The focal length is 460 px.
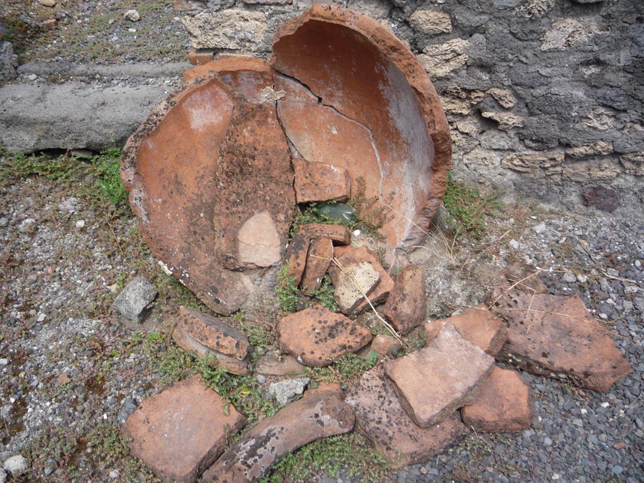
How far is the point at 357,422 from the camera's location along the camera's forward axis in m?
2.15

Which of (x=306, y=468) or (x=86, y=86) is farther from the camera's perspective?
(x=86, y=86)

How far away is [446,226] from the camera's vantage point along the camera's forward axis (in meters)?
2.97

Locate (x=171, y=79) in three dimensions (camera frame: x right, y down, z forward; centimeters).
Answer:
(-121, -130, 371)

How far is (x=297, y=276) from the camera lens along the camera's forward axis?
102 inches

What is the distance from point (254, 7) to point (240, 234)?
4.64 feet

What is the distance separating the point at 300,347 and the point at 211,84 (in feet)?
5.04

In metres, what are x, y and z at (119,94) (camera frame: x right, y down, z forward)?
(-1.57, -1.14, 3.58)

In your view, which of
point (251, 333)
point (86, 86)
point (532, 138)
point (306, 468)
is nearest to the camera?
point (306, 468)

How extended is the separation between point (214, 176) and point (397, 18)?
1473 mm

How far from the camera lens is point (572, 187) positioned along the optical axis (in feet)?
10.4

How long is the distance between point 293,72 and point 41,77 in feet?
8.36

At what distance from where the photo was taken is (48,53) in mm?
4231

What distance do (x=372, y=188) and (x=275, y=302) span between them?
3.08 feet

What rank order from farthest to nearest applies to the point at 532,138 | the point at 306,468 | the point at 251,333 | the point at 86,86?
the point at 86,86 → the point at 532,138 → the point at 251,333 → the point at 306,468

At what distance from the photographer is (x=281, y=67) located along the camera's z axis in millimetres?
2661

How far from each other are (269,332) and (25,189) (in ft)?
7.15

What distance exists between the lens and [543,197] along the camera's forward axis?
128 inches

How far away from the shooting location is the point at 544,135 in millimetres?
3017

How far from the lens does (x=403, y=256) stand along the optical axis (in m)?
2.80

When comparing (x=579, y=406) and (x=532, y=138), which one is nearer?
(x=579, y=406)

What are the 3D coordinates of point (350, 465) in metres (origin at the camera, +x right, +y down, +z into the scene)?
(0.13, 0.99, 2.05)

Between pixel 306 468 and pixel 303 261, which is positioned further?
pixel 303 261
